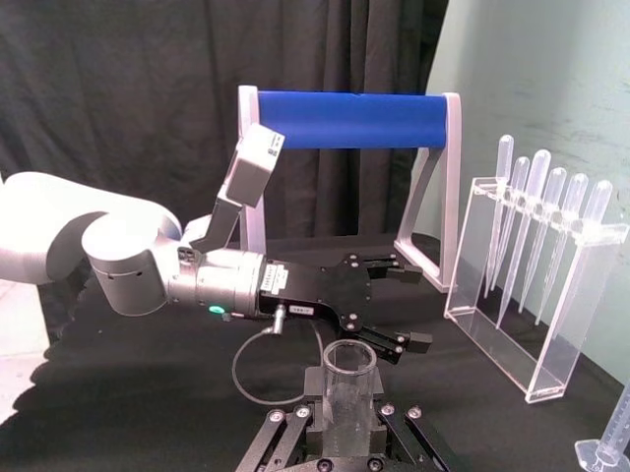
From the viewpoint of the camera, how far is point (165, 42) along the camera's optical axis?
1001 mm

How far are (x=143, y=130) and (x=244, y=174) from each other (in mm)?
981

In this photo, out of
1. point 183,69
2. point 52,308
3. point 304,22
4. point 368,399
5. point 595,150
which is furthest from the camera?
point 52,308

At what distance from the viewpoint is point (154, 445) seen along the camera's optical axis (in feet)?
1.077

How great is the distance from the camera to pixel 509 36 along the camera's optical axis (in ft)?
2.951

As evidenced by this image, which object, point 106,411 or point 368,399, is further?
point 106,411

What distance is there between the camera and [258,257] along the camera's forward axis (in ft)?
1.119

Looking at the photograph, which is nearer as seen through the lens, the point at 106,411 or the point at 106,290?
the point at 106,290

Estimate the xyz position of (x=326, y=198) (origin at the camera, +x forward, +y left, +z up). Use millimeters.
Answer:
(1003, -20, 114)

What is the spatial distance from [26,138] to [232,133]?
574 millimetres

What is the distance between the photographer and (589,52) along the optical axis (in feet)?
2.322

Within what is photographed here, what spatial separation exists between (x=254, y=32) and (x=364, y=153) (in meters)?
0.466

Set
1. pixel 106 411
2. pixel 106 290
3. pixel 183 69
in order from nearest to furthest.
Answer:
pixel 106 290
pixel 106 411
pixel 183 69

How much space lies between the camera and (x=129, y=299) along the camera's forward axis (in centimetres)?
33.4

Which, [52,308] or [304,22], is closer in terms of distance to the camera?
[304,22]

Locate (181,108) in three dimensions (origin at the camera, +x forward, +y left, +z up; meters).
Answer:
(1.059, 0.376, 0.367)

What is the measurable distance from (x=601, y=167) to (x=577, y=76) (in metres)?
0.187

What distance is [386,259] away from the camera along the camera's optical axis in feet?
1.243

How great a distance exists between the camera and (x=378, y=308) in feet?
1.747

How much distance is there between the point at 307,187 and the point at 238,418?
2.490 feet

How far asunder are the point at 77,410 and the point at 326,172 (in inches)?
29.38

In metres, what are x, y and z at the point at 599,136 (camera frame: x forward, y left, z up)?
(0.697, -0.511, 0.193)

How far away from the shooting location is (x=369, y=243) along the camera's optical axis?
731 mm
